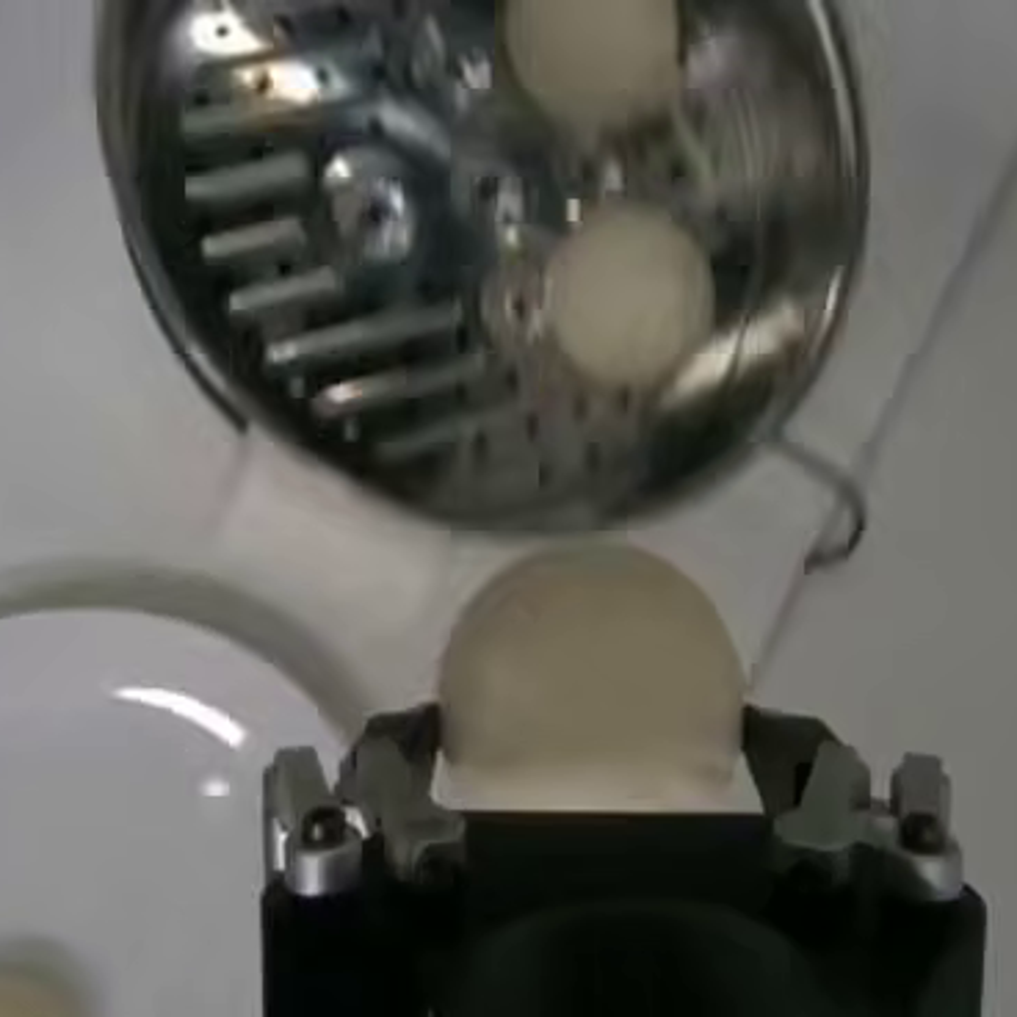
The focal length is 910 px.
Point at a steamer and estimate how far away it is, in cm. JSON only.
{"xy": [487, 252], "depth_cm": 39.1}
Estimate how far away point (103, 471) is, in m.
0.473
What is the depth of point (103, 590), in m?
0.475
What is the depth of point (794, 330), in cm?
37.3
